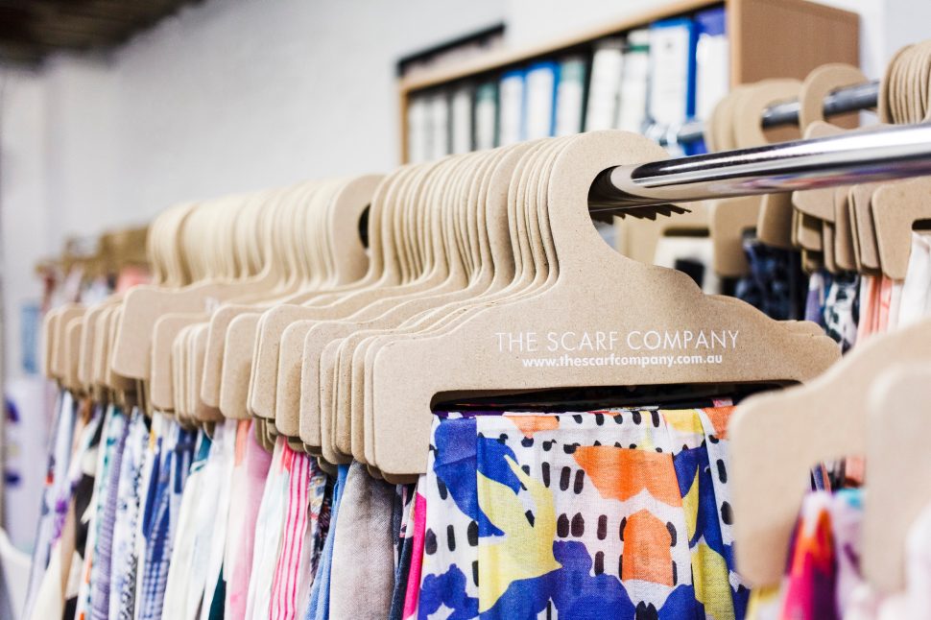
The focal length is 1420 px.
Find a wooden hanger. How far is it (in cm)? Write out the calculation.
Location: (585, 312)
Opposite edges: (367, 377), (808, 327)
Size in the image = √((808 − 367)² + (377 − 327)²) = 444 px
Actual size ≈ 28.0 cm
Distance from the camera = focal length × actual size ÷ size in the image = 1420 × 28.0 ÷ 444 = 89.5 cm
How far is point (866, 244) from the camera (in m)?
1.035
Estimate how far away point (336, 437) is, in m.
0.888
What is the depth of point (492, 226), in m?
0.958
